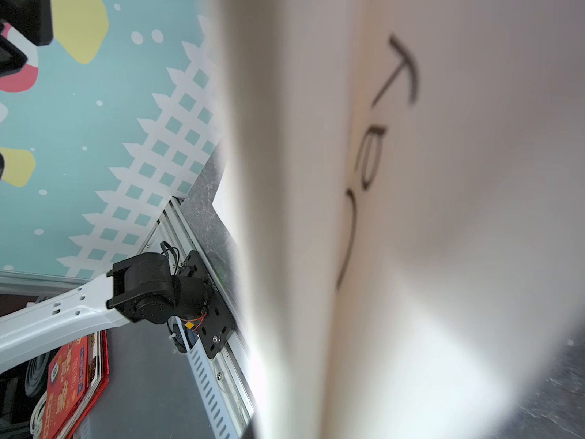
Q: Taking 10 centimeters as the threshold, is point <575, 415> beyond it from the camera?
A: Yes.
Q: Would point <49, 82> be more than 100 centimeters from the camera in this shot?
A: No.
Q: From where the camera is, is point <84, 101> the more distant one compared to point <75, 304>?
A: Yes.
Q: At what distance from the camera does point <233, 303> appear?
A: About 42.2 centimeters.
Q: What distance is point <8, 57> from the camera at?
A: About 16.5 centimeters.
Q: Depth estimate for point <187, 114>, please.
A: About 58.7 centimeters.
